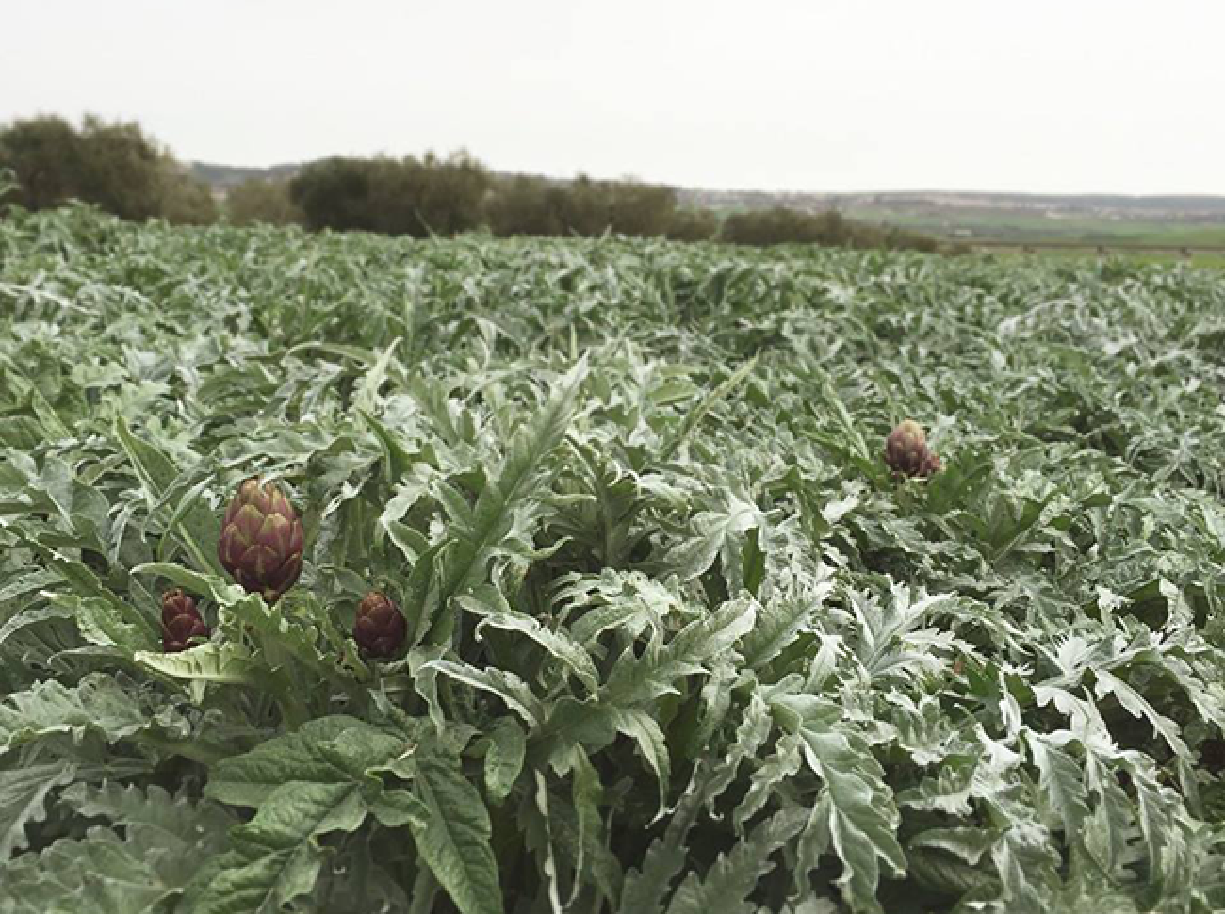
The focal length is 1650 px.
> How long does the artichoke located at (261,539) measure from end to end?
It comes to about 11 cm.
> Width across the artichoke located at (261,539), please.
7 cm wide.
